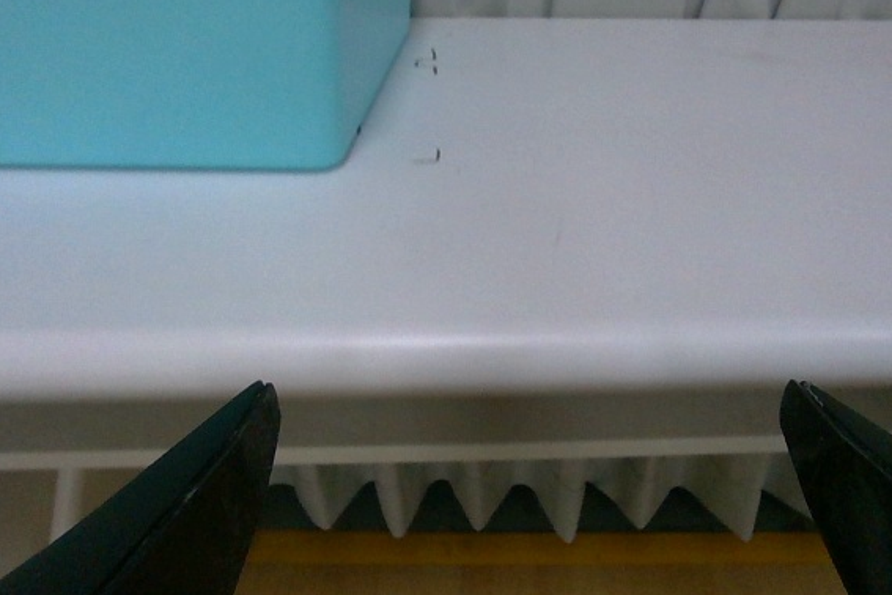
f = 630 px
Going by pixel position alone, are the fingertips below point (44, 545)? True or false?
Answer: False.
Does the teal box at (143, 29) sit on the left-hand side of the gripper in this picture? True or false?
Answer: True.
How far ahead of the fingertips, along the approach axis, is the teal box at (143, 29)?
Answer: Close to 21.5 cm.
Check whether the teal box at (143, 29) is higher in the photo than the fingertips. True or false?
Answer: True.
